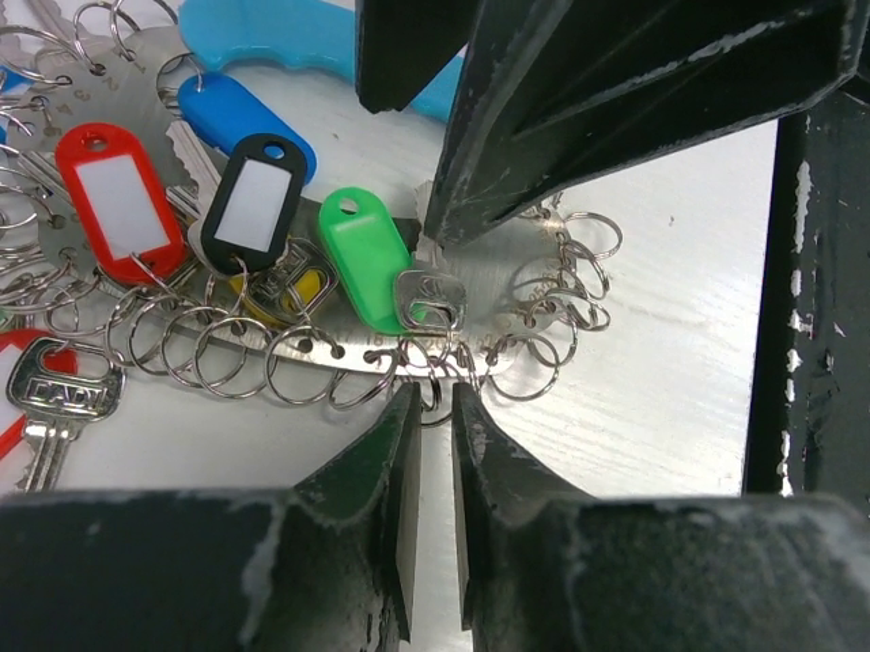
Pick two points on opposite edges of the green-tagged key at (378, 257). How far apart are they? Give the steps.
Real size: about 2.2 cm
Edge pixels: (340, 276), (404, 245)
Size in the image = sqrt((404 - 340)^2 + (276 - 245)^2) = 71 px
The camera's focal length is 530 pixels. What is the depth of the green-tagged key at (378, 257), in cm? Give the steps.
Distance from the camera = focal length * real size / size in the image = 530 * 2.2 / 71 = 16.4 cm
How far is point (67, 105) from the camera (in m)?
0.152
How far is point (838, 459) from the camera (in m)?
0.192
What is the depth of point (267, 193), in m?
0.153
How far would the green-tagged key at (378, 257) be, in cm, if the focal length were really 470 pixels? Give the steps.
Distance from the camera = focal length * real size / size in the image = 470 * 2.2 / 71 = 14.6 cm
